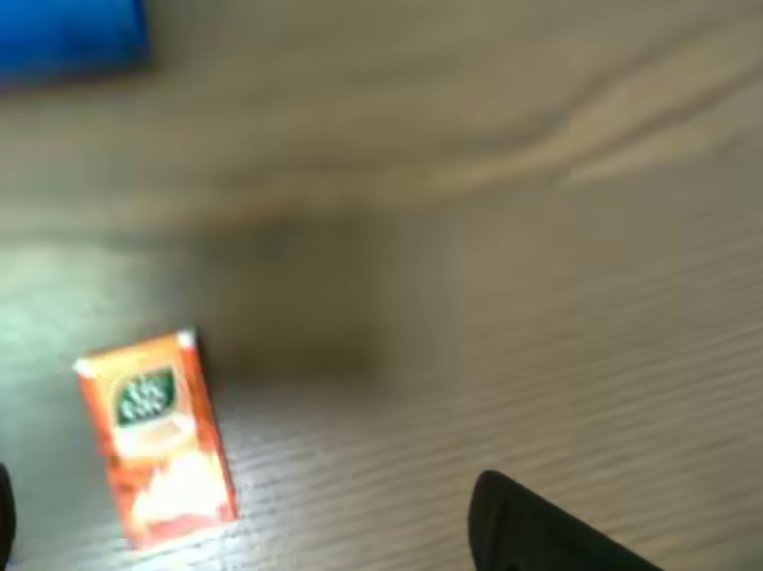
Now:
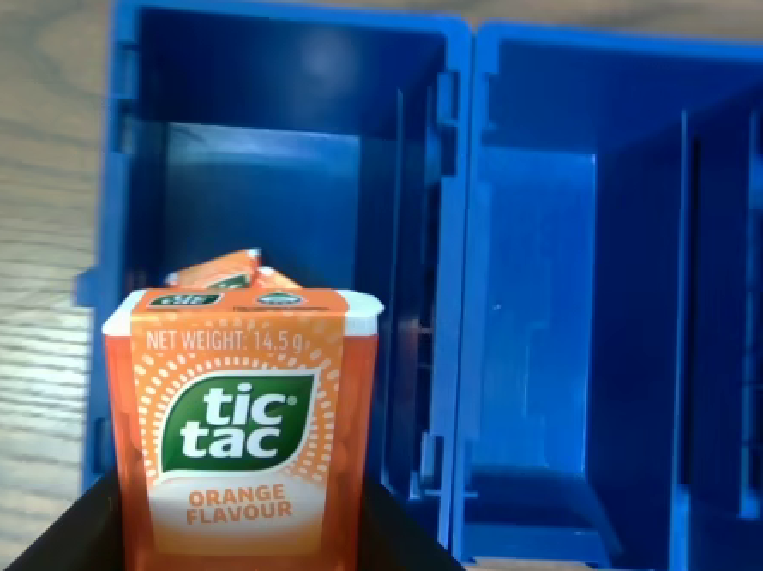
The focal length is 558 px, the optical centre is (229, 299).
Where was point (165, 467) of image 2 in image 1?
moved
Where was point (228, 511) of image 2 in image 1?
moved
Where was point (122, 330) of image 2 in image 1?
moved
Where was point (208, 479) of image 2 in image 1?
moved
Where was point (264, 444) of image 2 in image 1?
moved
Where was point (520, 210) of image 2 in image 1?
out of view
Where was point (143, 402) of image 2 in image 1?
moved
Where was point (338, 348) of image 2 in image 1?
moved
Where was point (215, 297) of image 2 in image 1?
moved
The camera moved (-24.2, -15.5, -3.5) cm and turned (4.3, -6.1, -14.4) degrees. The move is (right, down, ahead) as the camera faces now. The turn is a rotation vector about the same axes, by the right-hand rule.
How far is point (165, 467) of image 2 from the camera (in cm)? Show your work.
In image 1: it moved, so can't triangulate
Estimated depth: about 7.7 cm
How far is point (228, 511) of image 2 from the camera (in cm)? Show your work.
In image 1: it moved, so can't triangulate
Estimated depth: about 7.7 cm
